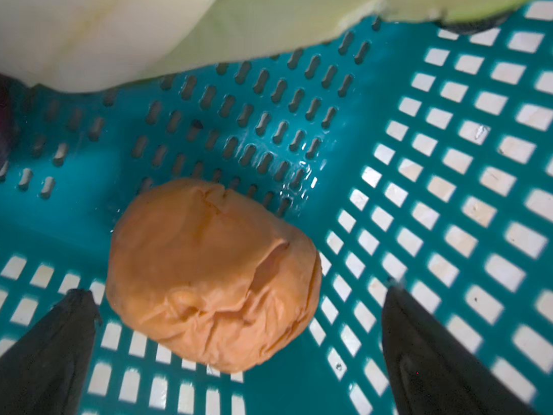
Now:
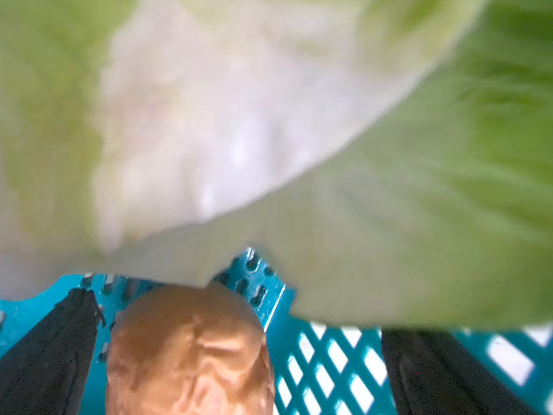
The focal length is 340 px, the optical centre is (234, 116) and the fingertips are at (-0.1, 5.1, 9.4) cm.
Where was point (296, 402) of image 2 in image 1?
[338, 266]
